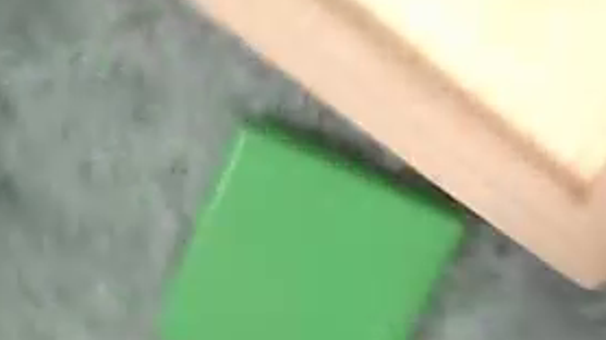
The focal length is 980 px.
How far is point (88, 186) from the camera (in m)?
0.151
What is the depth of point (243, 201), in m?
0.143
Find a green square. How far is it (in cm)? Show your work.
Location: (314, 260)
Endpoints: (198, 224), (414, 323)
Apparent span = √((414 − 198)² + (323 − 224)²) = 238 px
True span ≈ 3.5 cm
Depth = focal length × true span ÷ apparent span = 980 × 3.5 ÷ 238 = 14.4 cm
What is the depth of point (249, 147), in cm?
14.0
